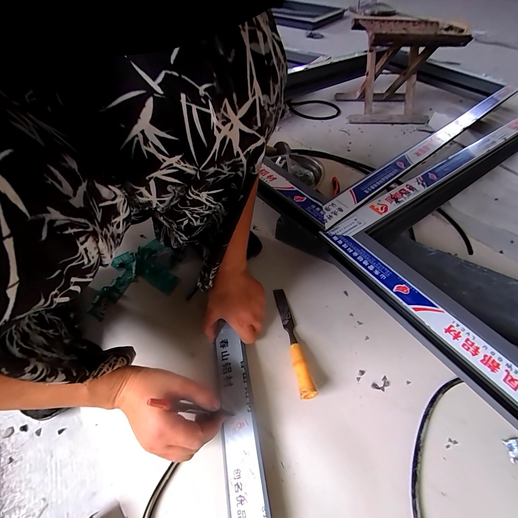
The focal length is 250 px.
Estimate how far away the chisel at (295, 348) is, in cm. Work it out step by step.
Edge pixels: (281, 289), (309, 399)
Real size ≈ 19.5 cm
Size in the image = √((309 - 281)² + (399 - 289)²) = 114 px
Distance from the camera = focal length × real size / size in the image = 250 × 19.5 / 114 = 42.8 cm
